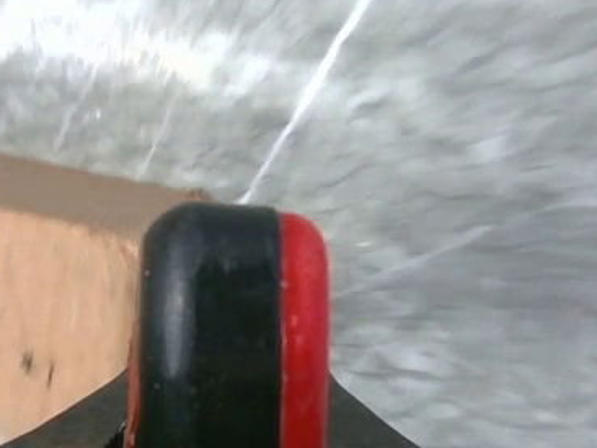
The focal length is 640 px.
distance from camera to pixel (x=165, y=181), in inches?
Close to 9.8 in.

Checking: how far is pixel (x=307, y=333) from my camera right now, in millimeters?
Somewhere near 74 mm.

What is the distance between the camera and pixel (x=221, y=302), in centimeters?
It's roughly 7.3 cm from the lens.

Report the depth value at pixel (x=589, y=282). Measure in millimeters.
That's 252 mm.

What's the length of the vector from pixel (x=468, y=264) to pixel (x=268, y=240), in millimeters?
189 mm

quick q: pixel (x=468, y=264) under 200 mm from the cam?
Nope.

